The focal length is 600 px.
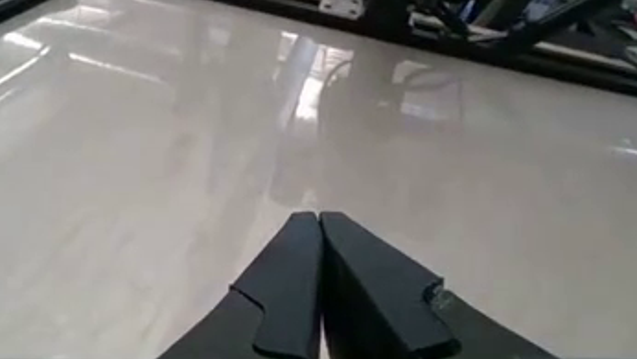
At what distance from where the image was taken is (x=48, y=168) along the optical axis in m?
0.36

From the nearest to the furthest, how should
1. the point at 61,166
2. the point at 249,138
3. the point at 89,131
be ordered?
the point at 61,166 < the point at 89,131 < the point at 249,138

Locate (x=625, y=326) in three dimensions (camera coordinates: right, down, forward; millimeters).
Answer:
(170, 82, 355)

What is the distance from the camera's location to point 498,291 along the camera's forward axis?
0.36m

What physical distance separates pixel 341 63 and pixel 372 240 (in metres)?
0.54

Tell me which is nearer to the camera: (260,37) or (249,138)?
(249,138)

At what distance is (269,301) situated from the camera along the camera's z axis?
72 mm

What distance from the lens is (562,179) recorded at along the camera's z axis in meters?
0.50

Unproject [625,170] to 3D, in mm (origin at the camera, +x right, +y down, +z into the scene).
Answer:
(261, -9, 537)

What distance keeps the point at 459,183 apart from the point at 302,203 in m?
0.13

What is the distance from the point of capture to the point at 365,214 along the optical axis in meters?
0.39

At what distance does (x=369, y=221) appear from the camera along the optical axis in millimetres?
386

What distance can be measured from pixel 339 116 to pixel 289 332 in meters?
0.45

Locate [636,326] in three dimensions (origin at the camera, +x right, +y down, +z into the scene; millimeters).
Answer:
(178, 82, 357)

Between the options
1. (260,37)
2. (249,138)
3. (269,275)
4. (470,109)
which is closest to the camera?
(269,275)

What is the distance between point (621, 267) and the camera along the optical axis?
0.41m

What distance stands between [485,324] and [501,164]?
0.45 m

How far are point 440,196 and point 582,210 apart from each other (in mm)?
111

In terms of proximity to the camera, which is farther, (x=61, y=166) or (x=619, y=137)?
(x=619, y=137)

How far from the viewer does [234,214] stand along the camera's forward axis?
1.188ft

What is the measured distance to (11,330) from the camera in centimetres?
25.4

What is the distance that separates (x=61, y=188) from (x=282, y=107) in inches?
8.18

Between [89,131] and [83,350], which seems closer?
[83,350]
